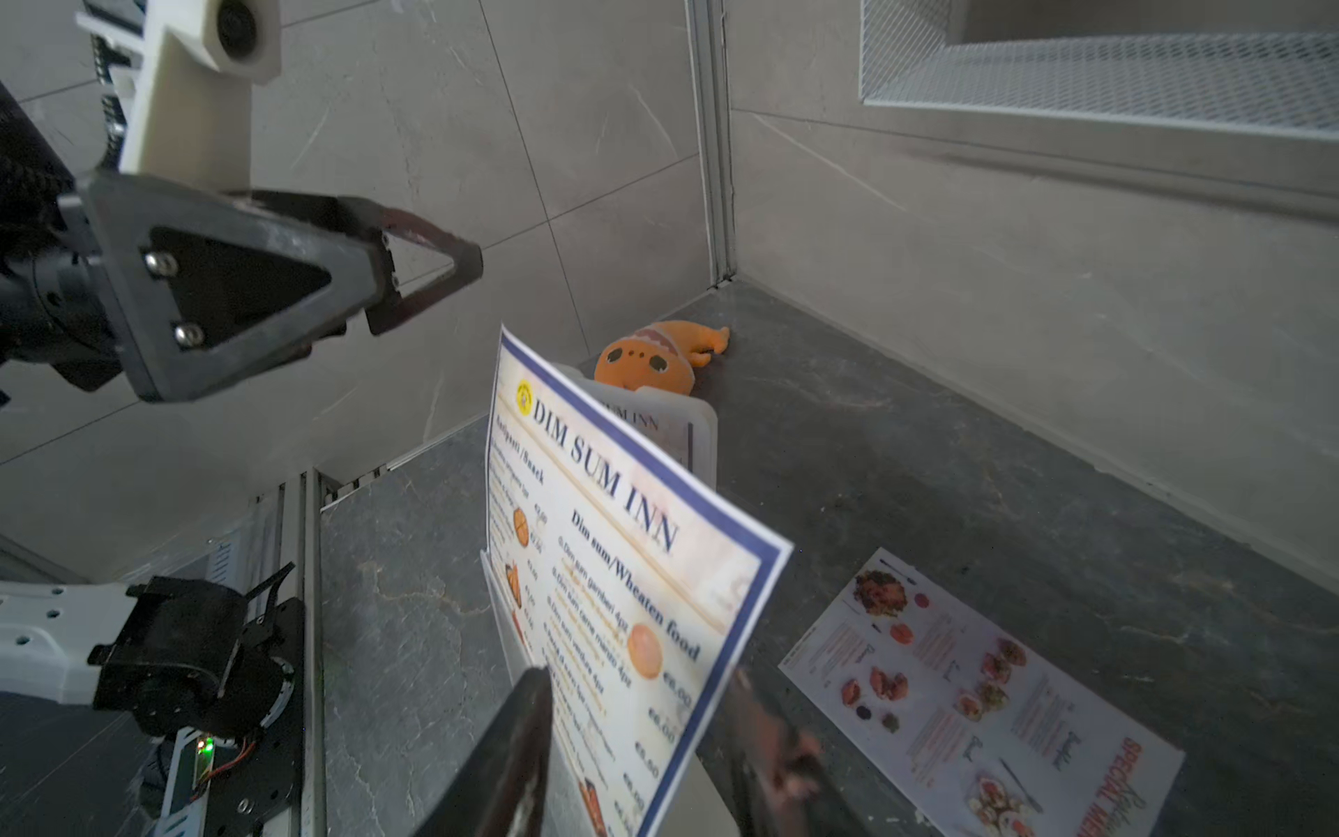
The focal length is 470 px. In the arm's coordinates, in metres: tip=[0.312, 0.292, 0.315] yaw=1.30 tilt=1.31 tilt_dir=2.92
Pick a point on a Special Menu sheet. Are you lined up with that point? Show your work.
Special Menu sheet: at (639, 570)
Going straight down, the gripper lands at: (673, 751)
Error right in the picture: about -0.006 m
Error up in the picture: about 0.037 m
Picture right, in the arm's axes = (cos(yaw), sin(yaw)) = (cos(1.30), sin(1.30)) = (0.267, 0.964)
Picture up, in the arm's axes = (-sin(yaw), cos(yaw)) = (-0.964, 0.267)
Move = error right * picture right + error up * picture up = -0.006 * (0.267, 0.964) + 0.037 * (-0.964, 0.267) = (-0.037, 0.004) m
Target = tip + move = (0.312, 0.292) + (-0.037, 0.004) = (0.275, 0.296) m
Distance to move = sqrt((-0.037)^2 + 0.004^2) = 0.037 m
Lined up (within 0.02 m)? 0.037 >= 0.02, so no
